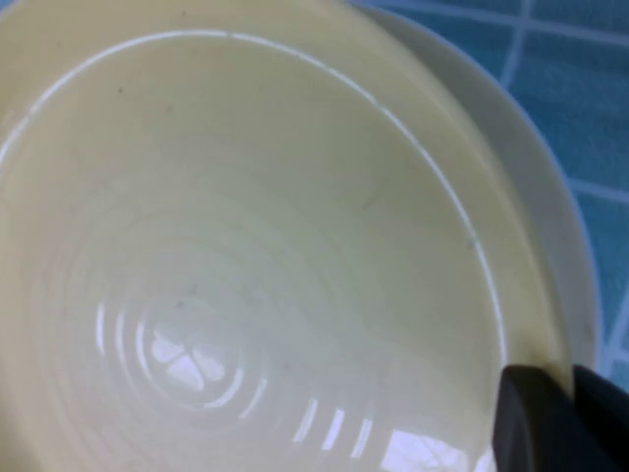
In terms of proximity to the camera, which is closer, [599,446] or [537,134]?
[599,446]

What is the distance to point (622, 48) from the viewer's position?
175 mm

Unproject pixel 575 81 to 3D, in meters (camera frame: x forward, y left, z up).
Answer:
(0.180, -0.081, 0.049)

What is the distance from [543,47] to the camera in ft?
0.603

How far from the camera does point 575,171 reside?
18.1 cm

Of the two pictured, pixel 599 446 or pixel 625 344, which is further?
pixel 625 344

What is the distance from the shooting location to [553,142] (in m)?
0.183

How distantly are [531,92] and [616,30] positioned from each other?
0.093 feet

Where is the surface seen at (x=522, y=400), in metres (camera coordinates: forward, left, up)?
(0.098, -0.035, -0.026)

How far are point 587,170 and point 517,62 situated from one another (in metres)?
0.040

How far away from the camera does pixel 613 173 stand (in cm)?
17.7

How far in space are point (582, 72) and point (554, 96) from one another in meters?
0.010

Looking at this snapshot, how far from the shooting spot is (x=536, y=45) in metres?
0.184

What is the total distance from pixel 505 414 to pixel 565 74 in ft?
0.386

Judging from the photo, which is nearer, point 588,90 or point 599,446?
point 599,446

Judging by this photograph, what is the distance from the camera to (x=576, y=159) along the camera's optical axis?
0.181 meters

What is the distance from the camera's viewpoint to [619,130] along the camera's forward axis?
17.6 centimetres

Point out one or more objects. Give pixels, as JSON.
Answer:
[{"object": "yellow plate", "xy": [246, 247]}, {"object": "pale plate", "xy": [549, 197]}]
